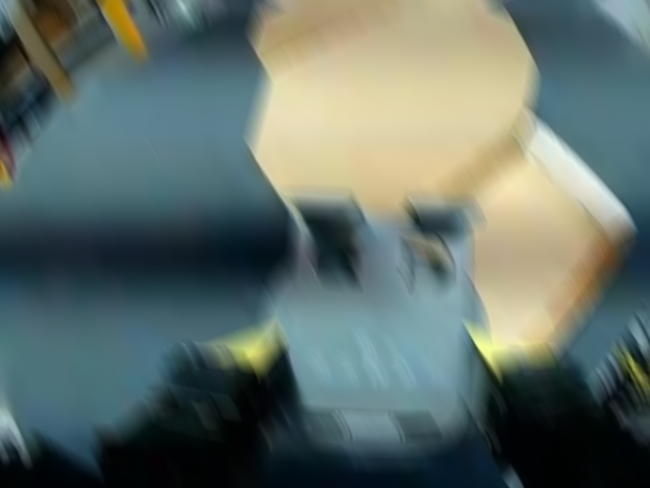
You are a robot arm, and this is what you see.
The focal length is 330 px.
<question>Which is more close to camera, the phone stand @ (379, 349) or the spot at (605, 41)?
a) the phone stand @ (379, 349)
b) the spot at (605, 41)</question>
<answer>a)</answer>
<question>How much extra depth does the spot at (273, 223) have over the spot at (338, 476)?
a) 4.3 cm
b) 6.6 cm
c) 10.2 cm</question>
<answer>b)</answer>
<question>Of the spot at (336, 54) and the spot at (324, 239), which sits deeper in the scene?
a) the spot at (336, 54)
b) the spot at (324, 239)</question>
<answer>a)</answer>
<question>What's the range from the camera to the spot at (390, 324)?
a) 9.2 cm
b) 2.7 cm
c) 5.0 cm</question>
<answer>a)</answer>
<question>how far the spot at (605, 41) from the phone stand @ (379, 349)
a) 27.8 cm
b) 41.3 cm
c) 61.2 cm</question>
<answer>c)</answer>
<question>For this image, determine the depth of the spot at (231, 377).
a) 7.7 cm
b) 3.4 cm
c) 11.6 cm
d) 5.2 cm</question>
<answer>a)</answer>
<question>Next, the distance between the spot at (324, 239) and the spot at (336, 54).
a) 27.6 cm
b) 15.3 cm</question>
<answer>b)</answer>
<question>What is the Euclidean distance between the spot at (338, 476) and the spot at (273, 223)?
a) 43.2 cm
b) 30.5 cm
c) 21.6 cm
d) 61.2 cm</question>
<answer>c)</answer>
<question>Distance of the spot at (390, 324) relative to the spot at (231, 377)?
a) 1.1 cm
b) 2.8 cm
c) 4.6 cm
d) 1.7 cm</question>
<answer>c)</answer>
